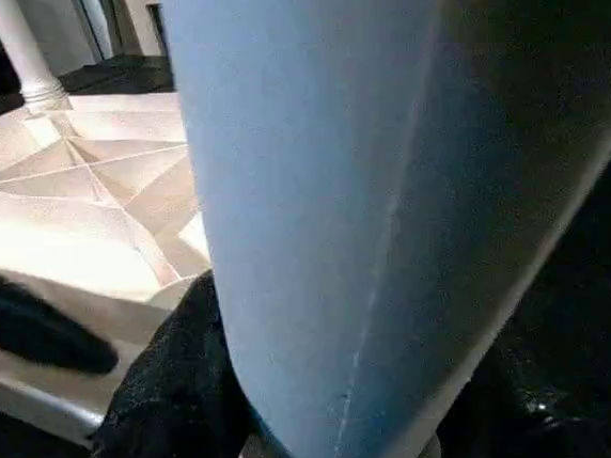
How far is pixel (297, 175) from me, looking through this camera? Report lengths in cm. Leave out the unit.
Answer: 4.4
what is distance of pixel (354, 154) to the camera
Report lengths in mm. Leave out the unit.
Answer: 41
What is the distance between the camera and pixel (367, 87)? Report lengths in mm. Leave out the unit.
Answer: 37
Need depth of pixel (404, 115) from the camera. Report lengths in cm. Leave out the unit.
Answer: 3.8
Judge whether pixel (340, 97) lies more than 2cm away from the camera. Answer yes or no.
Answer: Yes
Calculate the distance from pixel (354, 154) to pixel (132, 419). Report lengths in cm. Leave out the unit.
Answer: 5.3
